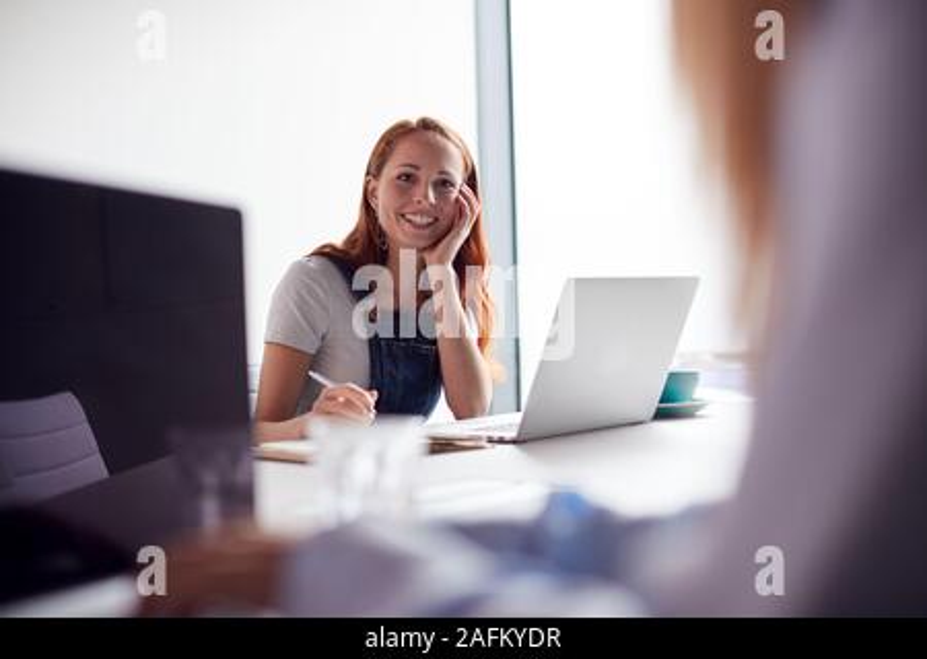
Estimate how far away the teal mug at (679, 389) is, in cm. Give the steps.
Endpoints: (658, 402), (698, 372)
Actual size ~ 7.9 cm
Apparent size = sqrt((698 - 658)**2 + (402 - 372)**2) = 50 px
Focal length ~ 910 px
Distance = focal length * actual size / apparent size = 910 * 7.9 / 50 = 143.8 cm
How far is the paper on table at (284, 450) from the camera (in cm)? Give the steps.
Endpoints: (254, 452), (314, 452)
Actual size ~ 7.1 cm
Apparent size = 314 - 254 = 60 px
Distance = focal length * actual size / apparent size = 910 * 7.1 / 60 = 107.7 cm
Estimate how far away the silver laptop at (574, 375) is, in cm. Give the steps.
Endpoints: (431, 436), (698, 279)
Actual size ~ 39.3 cm
Apparent size = sqrt((698 - 431)**2 + (436 - 279)**2) = 310 px
Distance = focal length * actual size / apparent size = 910 * 39.3 / 310 = 115.4 cm
